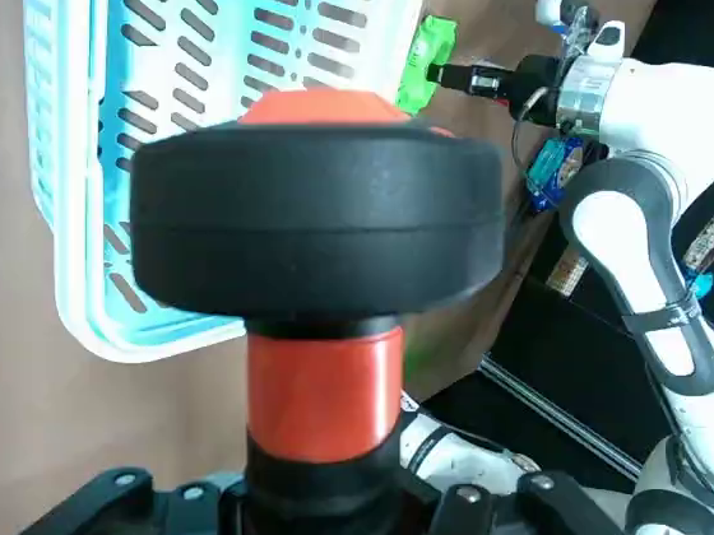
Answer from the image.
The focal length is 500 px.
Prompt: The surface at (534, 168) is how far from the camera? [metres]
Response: Its depth is about 1.082 m.

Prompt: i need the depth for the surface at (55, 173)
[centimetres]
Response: The depth is 23.6 cm.

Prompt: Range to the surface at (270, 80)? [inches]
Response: The depth is 17.9 in.

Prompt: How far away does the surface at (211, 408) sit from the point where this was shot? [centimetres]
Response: I'd say 70.3 cm.

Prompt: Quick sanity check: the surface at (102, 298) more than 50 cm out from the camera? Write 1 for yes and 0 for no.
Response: 0

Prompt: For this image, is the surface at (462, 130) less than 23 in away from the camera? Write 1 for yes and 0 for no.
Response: 0

